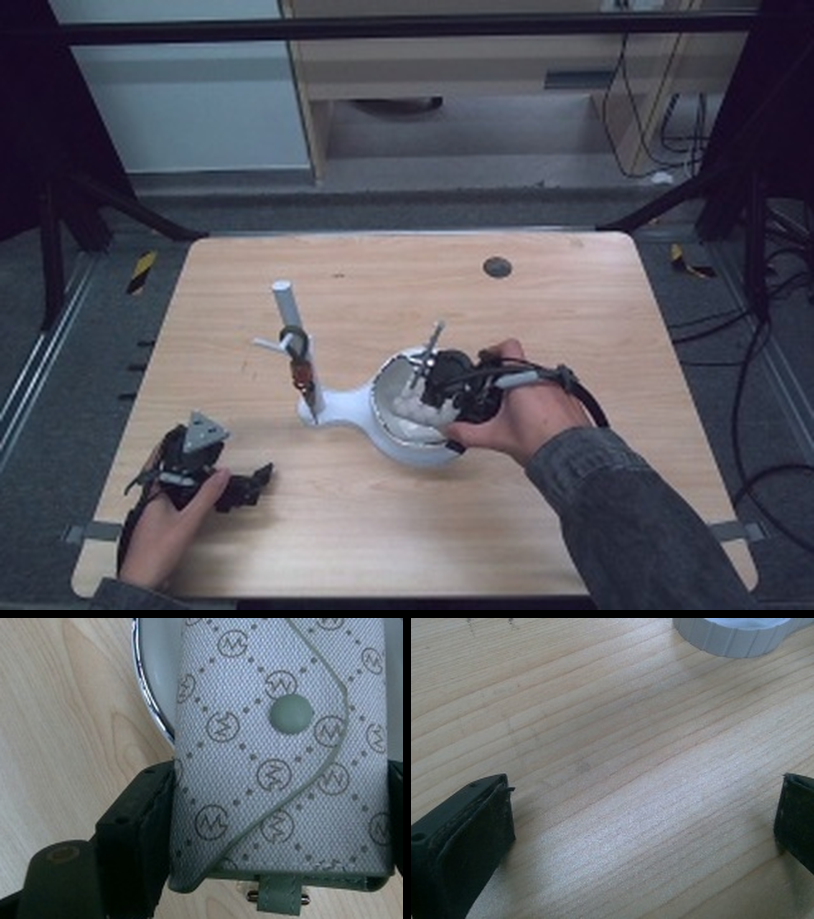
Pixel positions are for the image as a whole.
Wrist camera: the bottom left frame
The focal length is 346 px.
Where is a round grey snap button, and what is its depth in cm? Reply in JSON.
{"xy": [291, 713], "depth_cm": 8.3}
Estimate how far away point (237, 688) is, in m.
0.086
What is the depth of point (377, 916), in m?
0.245
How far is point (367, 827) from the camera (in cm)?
8.0
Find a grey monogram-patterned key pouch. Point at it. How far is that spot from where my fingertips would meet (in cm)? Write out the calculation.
Where the fingertips would meet: pixel (278, 788), depth ≈ 11.2 cm
Grey monogram-patterned key pouch: pixel (276, 729), depth ≈ 8.3 cm
Forward = object depth − fingertip depth = 8.3 − 11.2 = -2.9 cm
Right of the fingertips ≈ -0.3 cm
Down from the fingertips ≈ -1.6 cm
Distance = √(forward² + right² + down²) = √((-2.9)² + (-0.3)² + (-1.6)²) = 3.3 cm
